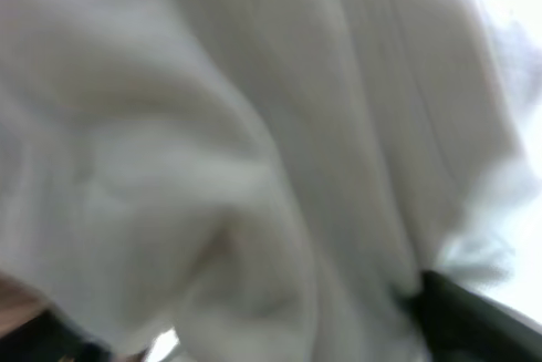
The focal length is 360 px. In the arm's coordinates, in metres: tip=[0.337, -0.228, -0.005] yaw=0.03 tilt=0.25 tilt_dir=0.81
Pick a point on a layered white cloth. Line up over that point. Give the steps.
Layered white cloth: pixel (217, 145)
Going straight down, the gripper lands at: (267, 290)
Offset right in the image ≈ -0.012 m
Offset up in the image ≈ 0.040 m
Image right, in the arm's axes = (cos(yaw), sin(yaw)) = (cos(0.03), sin(0.03)) = (1.000, 0.030)
Image up, in the arm's axes = (-sin(yaw), cos(yaw)) = (-0.030, 1.000)
Move = offset right * image right + offset up * image up = -0.012 * (1.000, 0.030) + 0.040 * (-0.030, 1.000) = (-0.013, 0.040) m
Goal = tip + move = (0.337, -0.228) + (-0.013, 0.040) = (0.324, -0.188) m
Length of the move = sqrt((-0.013)^2 + 0.040^2) = 0.042 m
Already lined up (within 0.02 m)? 0.042 >= 0.02, so no
